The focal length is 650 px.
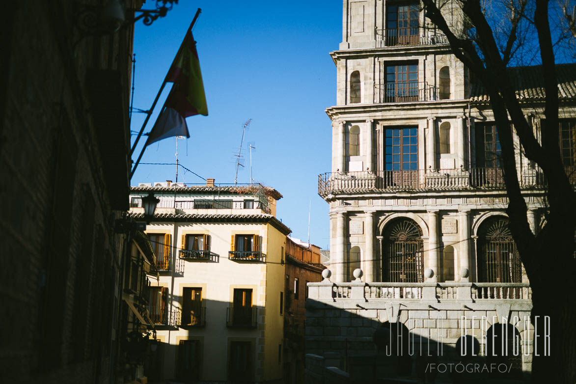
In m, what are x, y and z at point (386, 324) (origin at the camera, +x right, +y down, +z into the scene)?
(4.59, 6.19, 30.64)

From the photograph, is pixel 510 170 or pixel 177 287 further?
pixel 177 287

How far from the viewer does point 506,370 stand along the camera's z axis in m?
28.0

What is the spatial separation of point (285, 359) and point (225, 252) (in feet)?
31.1

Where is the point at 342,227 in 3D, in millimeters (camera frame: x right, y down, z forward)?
(2758, 1761, 32844)

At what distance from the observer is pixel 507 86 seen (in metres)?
13.0

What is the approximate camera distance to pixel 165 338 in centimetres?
3950

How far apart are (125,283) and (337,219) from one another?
11.6 meters

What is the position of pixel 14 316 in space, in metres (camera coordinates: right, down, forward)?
(-2.15, 0.98, 5.15)

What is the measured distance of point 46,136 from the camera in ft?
19.6

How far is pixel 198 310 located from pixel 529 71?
23.6 metres

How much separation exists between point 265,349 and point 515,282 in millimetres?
15988

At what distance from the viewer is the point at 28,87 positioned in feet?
16.3

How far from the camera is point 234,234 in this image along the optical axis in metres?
41.7

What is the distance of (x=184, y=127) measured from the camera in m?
11.9

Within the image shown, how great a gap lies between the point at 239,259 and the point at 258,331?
4.60 meters

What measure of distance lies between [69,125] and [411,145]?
1088 inches

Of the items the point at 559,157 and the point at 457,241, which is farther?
the point at 457,241

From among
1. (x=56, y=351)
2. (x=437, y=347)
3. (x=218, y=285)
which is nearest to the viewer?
(x=56, y=351)

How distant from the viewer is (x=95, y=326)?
12516 mm

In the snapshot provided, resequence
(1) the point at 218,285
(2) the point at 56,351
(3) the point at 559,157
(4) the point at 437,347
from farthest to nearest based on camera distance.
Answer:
(1) the point at 218,285, (4) the point at 437,347, (3) the point at 559,157, (2) the point at 56,351

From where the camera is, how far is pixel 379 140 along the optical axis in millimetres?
33562

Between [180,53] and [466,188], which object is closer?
[180,53]
